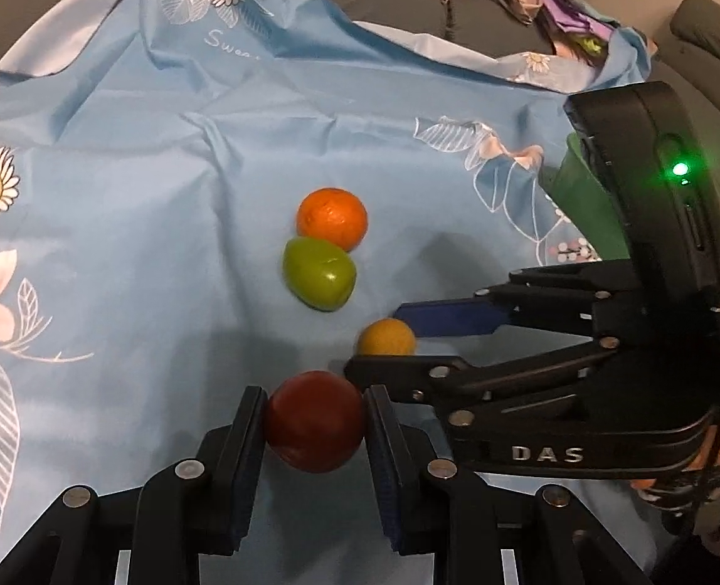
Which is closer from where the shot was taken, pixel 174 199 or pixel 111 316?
pixel 111 316

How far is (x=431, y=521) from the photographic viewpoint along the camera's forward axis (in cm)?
6.7

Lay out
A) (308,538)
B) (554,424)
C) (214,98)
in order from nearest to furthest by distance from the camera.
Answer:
(554,424)
(308,538)
(214,98)

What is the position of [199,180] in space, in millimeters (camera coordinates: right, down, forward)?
(-93, -67, 207)

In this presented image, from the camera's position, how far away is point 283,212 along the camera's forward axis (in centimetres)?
25.0

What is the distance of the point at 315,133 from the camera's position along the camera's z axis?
0.293m

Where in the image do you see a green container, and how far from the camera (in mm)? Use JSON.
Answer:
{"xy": [593, 209], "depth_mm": 278}

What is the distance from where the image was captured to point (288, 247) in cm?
20.1

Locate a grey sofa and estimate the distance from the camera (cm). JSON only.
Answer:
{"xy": [488, 21], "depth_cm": 56.8}

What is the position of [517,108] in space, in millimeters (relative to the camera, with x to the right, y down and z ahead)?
(271, -307, 560)

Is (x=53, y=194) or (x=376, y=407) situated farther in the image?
(x=53, y=194)

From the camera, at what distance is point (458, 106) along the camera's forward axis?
480 millimetres

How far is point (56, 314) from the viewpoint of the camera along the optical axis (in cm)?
15.4

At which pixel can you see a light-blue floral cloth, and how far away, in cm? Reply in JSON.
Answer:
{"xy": [120, 257], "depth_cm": 18.6}

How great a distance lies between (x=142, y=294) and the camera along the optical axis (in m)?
0.175

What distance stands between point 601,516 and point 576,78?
765mm

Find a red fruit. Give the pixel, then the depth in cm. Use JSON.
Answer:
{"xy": [313, 420], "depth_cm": 10.2}

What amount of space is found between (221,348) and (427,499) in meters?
0.122

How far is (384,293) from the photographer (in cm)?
22.8

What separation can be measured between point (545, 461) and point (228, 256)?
166 millimetres

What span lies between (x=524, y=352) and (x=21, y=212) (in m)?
0.344
